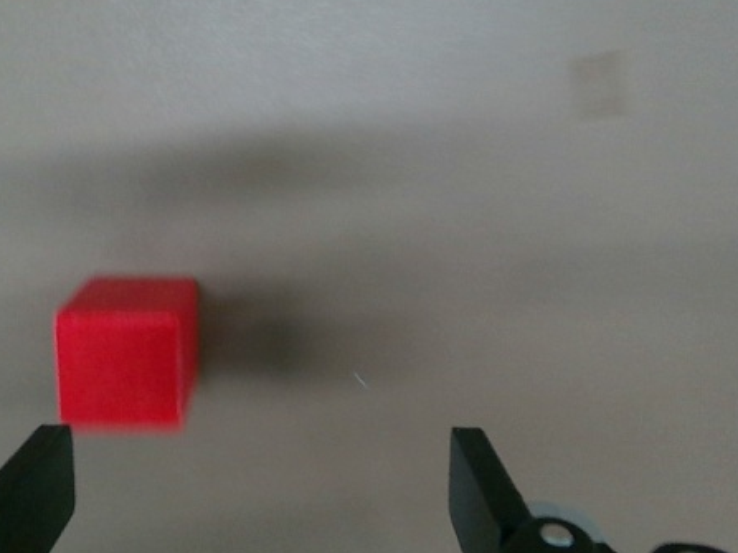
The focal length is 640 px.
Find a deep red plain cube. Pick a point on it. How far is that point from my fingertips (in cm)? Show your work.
Where the fingertips would meet: pixel (263, 442), depth ≈ 16.4 cm
Deep red plain cube: pixel (124, 329), depth ≈ 24.1 cm
Ahead = object depth - fingertip depth = 24.1 - 16.4 = 7.7 cm
Right of the fingertips ≈ -5.7 cm
Down from the fingertips ≈ -1.4 cm
Straight-line distance = √(ahead² + right² + down²) = √(7.7² + (-5.7)² + (-1.4)²) = 9.7 cm
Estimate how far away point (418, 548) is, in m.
0.321
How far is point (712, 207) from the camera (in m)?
0.295
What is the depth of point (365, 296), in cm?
29.7
